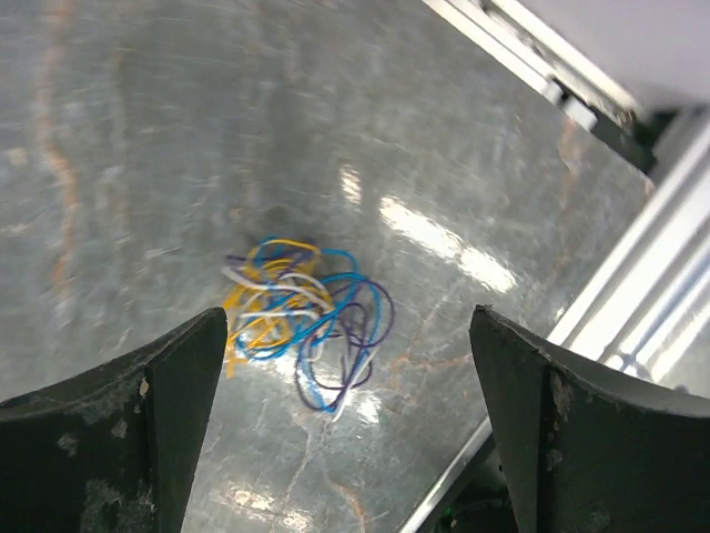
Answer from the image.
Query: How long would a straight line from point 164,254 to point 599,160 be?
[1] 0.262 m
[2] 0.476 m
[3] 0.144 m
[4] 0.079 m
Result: 1
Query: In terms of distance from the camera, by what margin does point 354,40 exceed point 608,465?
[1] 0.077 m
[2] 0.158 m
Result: 2
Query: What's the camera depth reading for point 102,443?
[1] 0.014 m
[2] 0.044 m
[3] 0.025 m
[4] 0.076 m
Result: 4
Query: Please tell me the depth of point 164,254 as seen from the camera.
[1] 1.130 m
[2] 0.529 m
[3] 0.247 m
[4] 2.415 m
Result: 3
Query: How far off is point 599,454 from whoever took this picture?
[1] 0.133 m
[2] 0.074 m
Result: 2
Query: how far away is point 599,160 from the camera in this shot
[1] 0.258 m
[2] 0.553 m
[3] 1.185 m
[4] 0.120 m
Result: 1
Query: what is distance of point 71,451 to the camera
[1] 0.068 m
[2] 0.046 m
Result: 1
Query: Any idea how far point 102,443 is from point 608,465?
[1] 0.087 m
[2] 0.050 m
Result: 1
